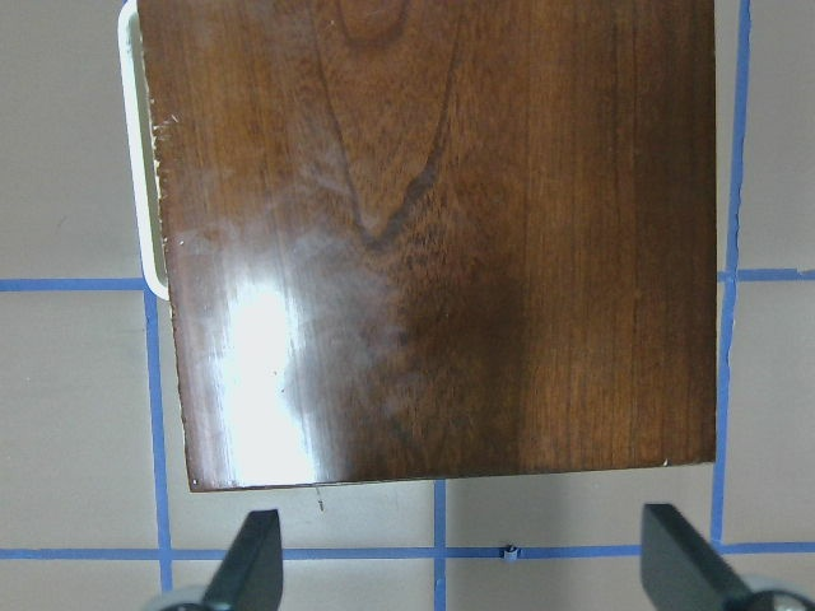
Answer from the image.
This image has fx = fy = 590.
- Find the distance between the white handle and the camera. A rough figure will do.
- I'd estimate 325 mm.
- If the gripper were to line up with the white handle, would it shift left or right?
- Hmm, left.
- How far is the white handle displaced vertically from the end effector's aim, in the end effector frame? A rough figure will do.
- About 143 mm up.
